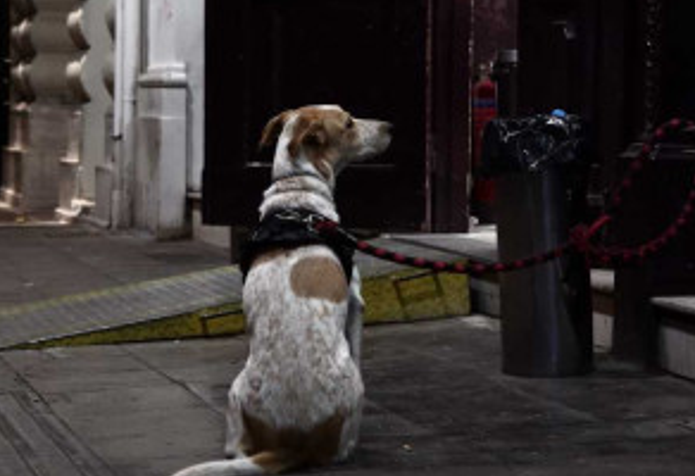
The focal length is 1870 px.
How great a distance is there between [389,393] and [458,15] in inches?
136

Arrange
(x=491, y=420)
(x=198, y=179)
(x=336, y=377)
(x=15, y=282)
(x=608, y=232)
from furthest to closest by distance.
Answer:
1. (x=198, y=179)
2. (x=15, y=282)
3. (x=608, y=232)
4. (x=491, y=420)
5. (x=336, y=377)

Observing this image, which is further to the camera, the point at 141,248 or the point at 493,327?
the point at 141,248

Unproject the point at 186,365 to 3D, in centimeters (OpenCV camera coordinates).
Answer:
(-66, 52, 769)

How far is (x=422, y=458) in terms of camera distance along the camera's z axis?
18.8 ft

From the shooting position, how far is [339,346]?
533 cm

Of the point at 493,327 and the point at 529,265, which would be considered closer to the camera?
the point at 529,265

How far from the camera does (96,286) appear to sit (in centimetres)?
1028

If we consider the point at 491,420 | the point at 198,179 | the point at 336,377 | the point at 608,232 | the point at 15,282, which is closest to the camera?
the point at 336,377

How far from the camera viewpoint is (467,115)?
32.7ft

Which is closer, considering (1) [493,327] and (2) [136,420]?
(2) [136,420]

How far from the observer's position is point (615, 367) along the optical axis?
290 inches

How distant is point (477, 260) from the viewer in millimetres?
8758

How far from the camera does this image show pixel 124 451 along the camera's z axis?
232 inches

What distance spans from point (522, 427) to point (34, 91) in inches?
451

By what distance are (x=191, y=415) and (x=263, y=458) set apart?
121cm

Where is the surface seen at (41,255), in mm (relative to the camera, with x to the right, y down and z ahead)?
(-2009, 118, 12201)

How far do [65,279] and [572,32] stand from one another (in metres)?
3.78

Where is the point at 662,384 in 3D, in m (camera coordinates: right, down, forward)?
(1.17, 0.54, 7.02)

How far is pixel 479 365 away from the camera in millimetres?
7539

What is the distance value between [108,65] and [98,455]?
28.9 feet

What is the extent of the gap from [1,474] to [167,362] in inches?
89.6

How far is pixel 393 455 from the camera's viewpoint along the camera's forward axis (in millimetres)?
5750
